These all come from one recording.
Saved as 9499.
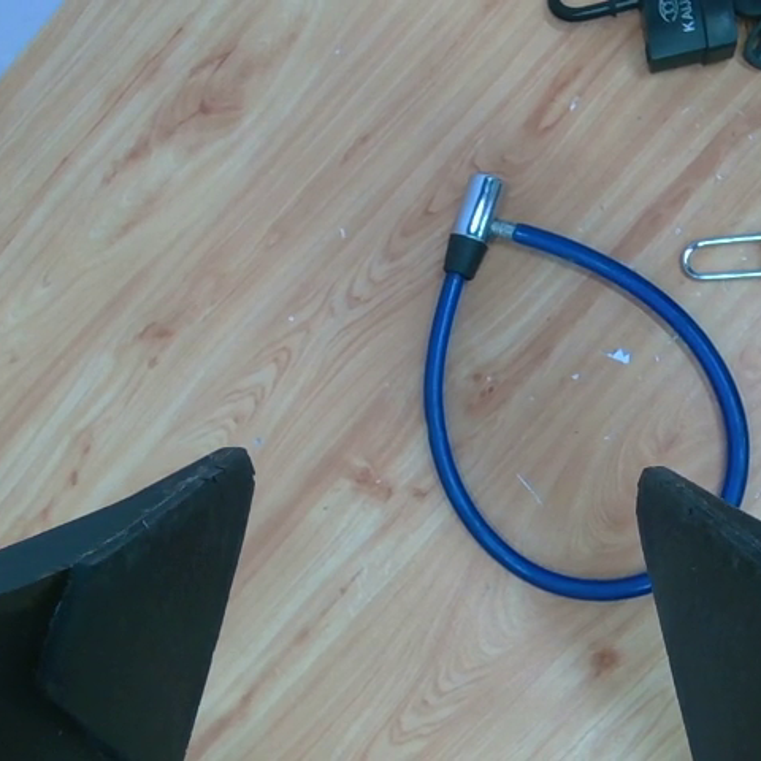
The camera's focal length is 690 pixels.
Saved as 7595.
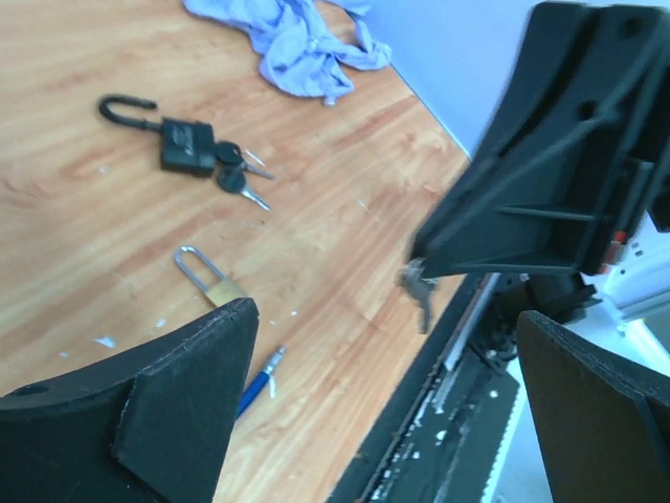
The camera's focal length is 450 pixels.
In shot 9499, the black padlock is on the right.
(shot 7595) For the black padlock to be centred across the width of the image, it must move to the right.
